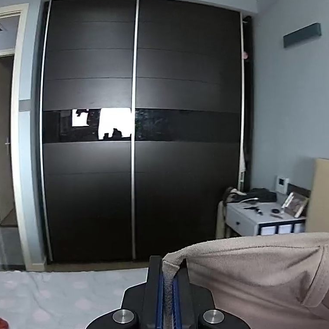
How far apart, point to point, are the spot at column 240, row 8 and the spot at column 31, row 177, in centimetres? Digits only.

218.6

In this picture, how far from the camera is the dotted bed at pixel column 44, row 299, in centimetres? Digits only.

85.8

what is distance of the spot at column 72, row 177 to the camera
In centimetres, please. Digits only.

185.9

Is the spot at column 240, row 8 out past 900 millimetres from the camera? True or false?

true

